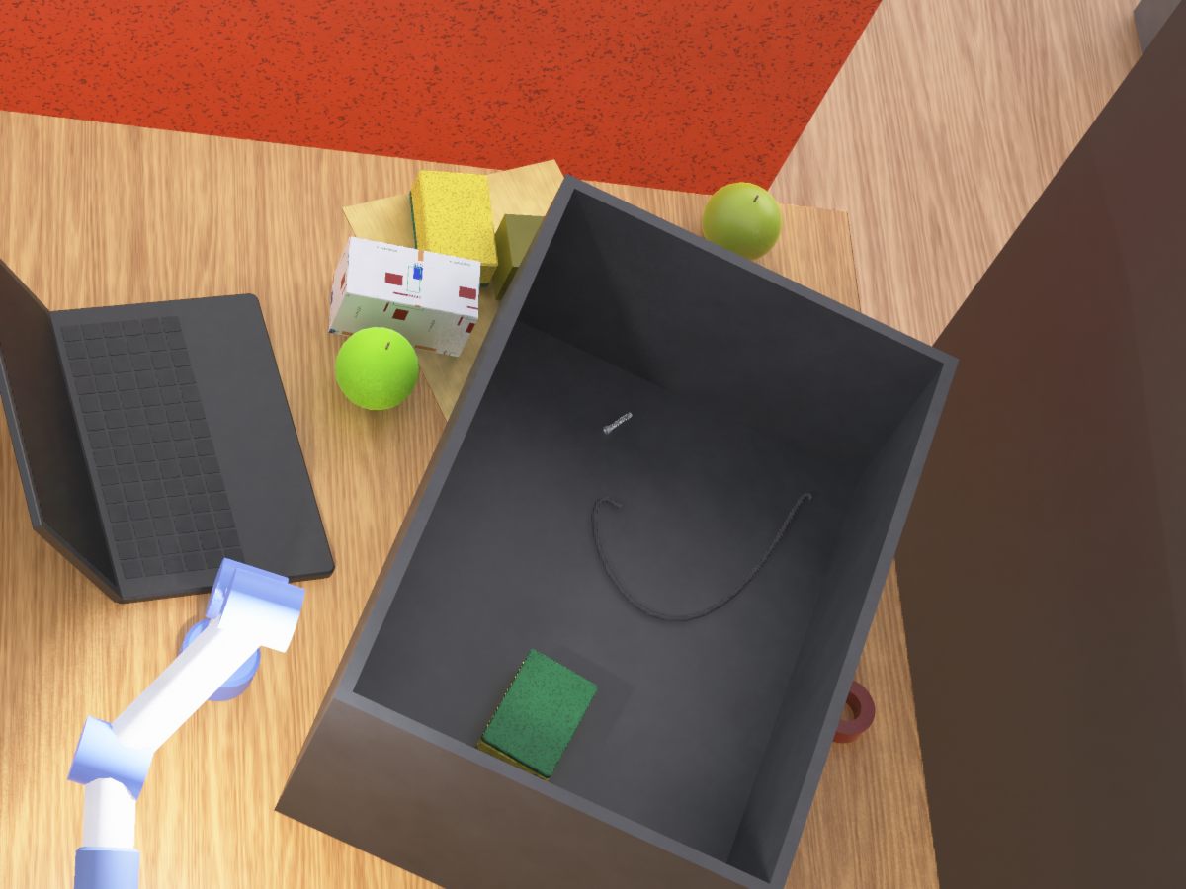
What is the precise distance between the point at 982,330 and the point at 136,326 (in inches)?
37.86

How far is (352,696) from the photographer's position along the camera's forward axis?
8.750 feet

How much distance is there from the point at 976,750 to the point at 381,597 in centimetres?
92.8

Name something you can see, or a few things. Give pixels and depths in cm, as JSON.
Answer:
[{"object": "laptop", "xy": [156, 442], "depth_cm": 297.9}, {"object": "box", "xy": [405, 294], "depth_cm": 307.2}]

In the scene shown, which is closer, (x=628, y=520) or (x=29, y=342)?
(x=29, y=342)

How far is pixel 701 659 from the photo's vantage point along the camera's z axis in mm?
3046

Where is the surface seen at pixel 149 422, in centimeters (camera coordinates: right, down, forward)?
(-40.2, -2.0, 298.7)

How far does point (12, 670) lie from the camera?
2.834 metres

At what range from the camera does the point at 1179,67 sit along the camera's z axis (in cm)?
312.6

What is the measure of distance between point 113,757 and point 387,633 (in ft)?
1.461

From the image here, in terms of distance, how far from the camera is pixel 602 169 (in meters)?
3.593

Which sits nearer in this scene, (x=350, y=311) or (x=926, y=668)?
(x=350, y=311)

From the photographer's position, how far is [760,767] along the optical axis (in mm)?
3000

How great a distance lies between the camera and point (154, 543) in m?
2.925

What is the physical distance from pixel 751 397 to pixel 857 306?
220 mm

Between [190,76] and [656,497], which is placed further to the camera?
[190,76]

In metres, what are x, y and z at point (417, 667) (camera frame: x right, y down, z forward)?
(-0.157, 0.199, 2.951)

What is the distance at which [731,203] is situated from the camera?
3250 millimetres
